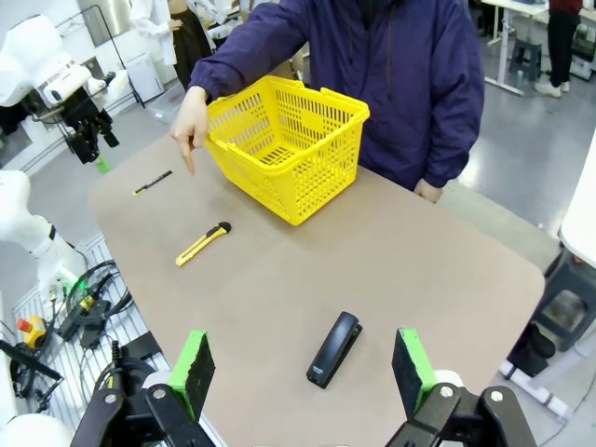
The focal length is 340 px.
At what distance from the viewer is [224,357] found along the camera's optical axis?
541 millimetres

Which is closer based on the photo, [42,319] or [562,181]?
[42,319]

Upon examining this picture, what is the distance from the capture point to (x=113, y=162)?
2953 millimetres

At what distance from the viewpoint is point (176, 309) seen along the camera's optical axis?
0.62m

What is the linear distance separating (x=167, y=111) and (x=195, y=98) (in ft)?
10.06

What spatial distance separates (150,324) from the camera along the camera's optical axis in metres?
0.61

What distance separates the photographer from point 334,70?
69.6cm

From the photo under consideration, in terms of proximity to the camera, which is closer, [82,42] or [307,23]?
[307,23]

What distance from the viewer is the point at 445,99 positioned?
601mm

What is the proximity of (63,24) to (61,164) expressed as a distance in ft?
5.64

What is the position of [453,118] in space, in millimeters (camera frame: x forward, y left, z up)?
(617, -318, 233)

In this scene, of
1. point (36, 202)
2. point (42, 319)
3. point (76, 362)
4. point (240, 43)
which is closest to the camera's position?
point (240, 43)

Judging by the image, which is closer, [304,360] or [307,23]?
[304,360]

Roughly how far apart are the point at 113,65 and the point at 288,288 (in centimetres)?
424.9

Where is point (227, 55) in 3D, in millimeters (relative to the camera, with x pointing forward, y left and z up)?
(612, 142, 360)

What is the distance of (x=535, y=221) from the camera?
5.331ft

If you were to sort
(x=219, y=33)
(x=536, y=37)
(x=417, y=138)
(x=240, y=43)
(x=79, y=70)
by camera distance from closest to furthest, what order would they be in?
1. (x=79, y=70)
2. (x=240, y=43)
3. (x=417, y=138)
4. (x=219, y=33)
5. (x=536, y=37)

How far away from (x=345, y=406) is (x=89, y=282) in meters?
0.84

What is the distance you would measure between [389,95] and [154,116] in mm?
3456

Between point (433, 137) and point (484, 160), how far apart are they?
5.539 ft

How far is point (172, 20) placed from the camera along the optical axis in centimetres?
188.5

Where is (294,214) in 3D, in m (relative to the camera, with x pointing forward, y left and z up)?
(0.661, 0.006, 0.035)

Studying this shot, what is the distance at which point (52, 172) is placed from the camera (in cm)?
324.3
